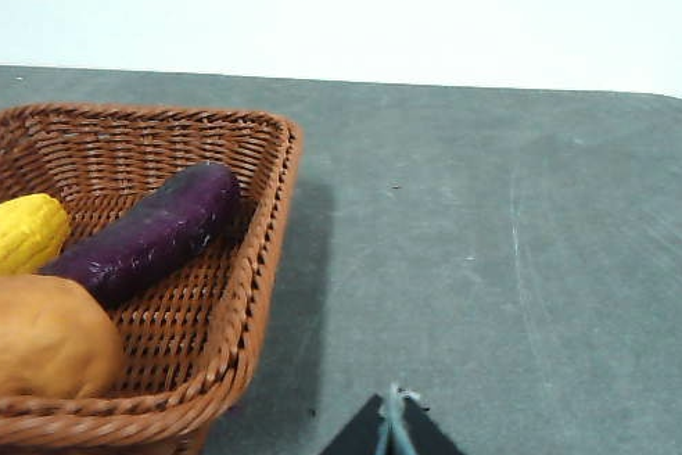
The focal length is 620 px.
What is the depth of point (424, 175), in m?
0.512
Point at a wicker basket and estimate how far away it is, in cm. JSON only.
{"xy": [194, 330], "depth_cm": 31.8}
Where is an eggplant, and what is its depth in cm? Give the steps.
Pixel: (172, 222)
Edges: (128, 211), (169, 272)
Apparent size = sqrt((169 - 128)^2 + (272 - 211)^2) = 73 px
Real size ≈ 3.9 cm
Depth = focal length * real size / apparent size = 620 * 3.9 / 73 = 33.1 cm
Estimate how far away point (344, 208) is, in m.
0.456
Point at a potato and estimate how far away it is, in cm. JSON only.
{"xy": [24, 333], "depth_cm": 21.9}
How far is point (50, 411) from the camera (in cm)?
19.9
